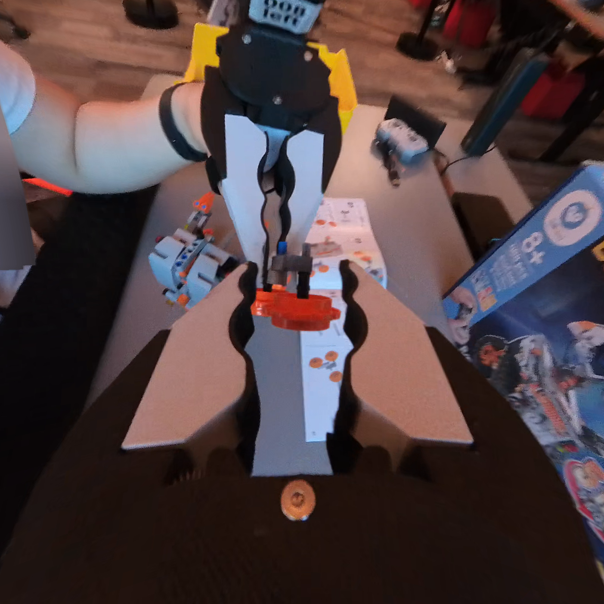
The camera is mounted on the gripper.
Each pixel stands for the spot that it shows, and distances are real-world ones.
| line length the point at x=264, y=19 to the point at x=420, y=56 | 131 inches |
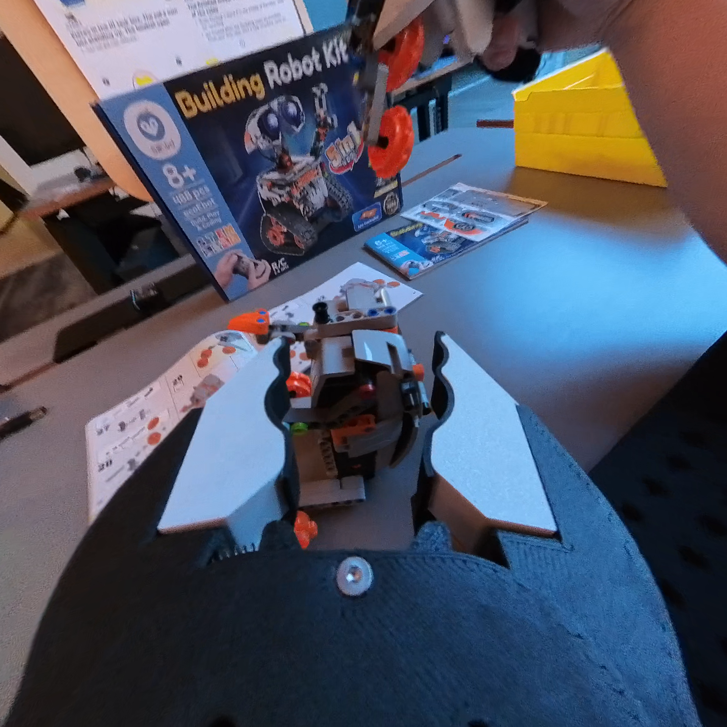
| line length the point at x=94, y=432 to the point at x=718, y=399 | 20 inches |
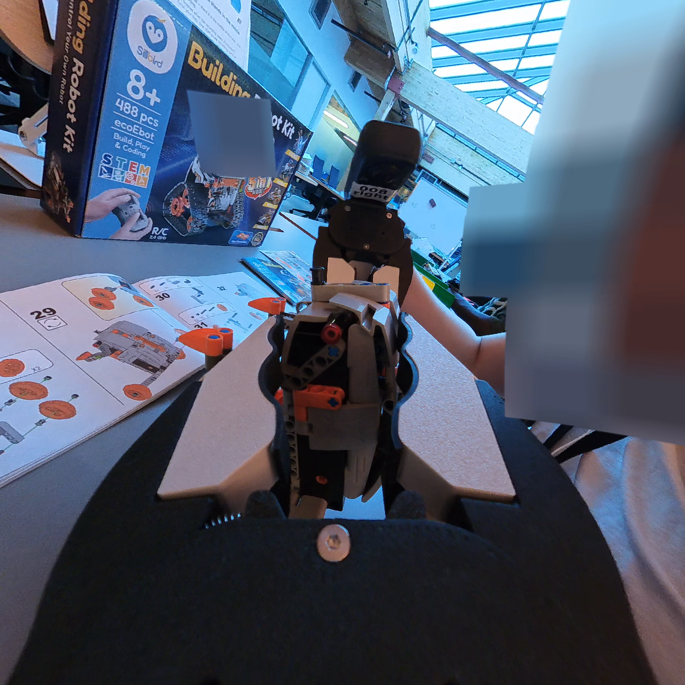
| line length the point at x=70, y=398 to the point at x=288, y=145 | 18 inches |
